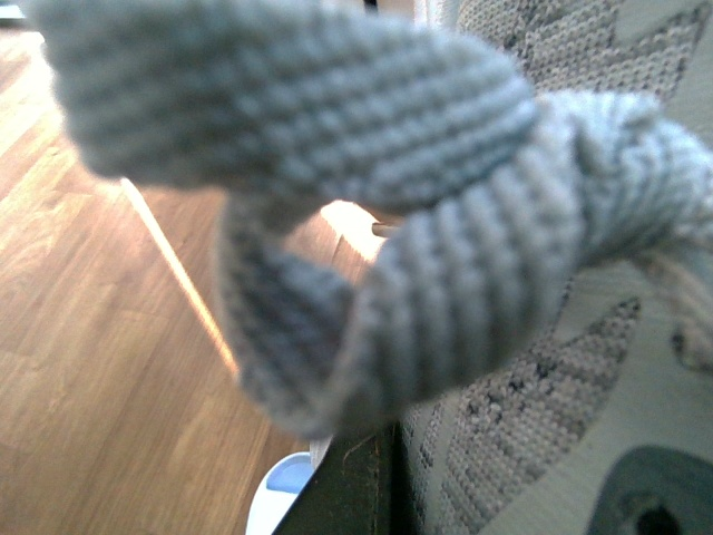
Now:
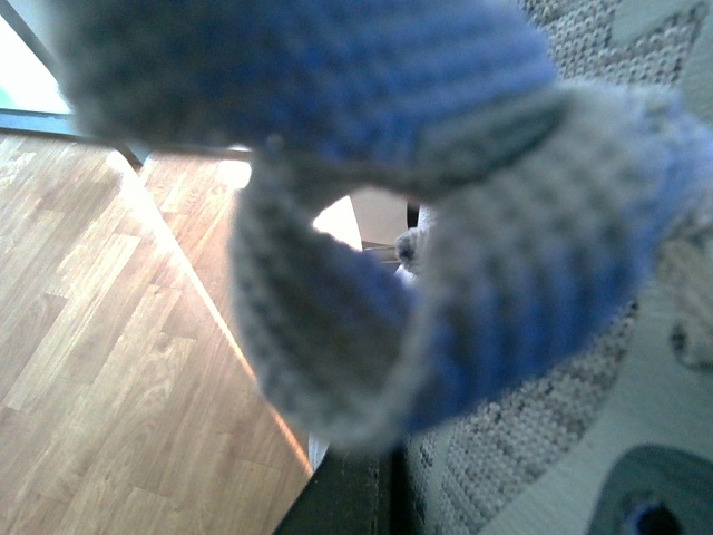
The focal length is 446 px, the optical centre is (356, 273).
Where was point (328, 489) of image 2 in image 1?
on the gripper
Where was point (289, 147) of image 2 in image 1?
moved
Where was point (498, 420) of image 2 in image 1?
moved
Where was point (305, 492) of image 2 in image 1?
on the gripper
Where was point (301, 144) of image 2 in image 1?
moved
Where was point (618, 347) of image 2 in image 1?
moved
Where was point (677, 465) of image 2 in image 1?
on the gripper
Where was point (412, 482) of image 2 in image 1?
on the gripper
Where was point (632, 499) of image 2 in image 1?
on the gripper
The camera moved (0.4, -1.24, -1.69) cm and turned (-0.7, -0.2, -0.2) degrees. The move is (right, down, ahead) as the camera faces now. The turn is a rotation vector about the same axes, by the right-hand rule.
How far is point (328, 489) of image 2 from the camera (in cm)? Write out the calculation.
Match in image 1: it moves with the camera, so can't triangulate
Depth ≈ 6.3 cm
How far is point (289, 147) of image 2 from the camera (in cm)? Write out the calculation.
Match in image 1: it moved, so can't triangulate
Depth ≈ 6.2 cm
